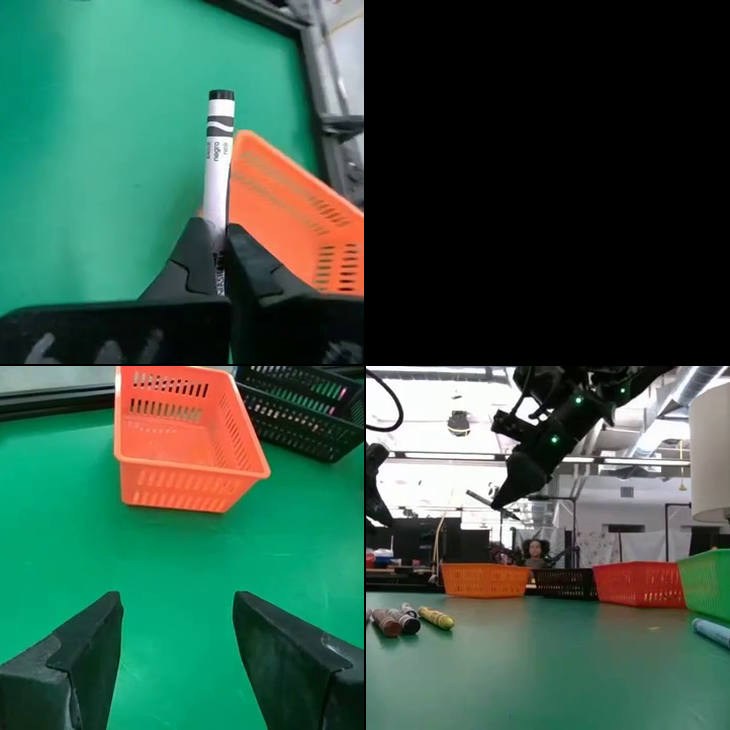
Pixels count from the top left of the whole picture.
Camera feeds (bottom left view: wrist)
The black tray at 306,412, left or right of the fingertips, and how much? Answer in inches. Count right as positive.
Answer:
+5.6
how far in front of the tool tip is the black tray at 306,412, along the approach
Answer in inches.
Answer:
9.6
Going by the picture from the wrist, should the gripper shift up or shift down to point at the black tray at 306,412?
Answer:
up
